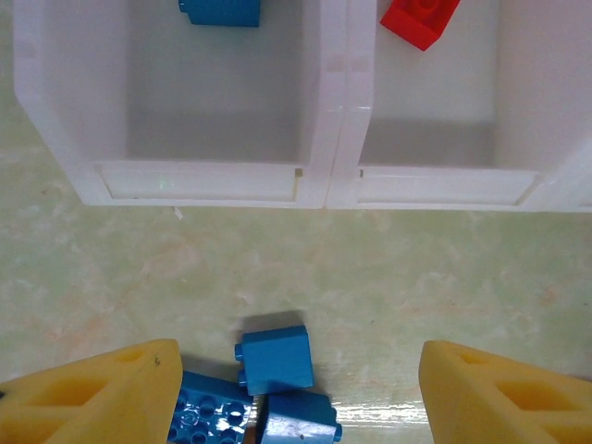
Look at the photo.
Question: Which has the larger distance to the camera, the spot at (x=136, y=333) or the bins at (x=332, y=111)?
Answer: spot at (x=136, y=333)

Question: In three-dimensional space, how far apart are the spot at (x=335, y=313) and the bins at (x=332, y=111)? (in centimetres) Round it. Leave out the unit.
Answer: 13

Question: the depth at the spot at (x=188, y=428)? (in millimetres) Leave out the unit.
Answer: 199

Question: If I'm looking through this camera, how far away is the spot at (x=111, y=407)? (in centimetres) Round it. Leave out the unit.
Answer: 6

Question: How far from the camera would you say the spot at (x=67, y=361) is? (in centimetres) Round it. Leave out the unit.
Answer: 21

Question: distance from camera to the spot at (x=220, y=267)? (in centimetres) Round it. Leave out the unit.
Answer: 22

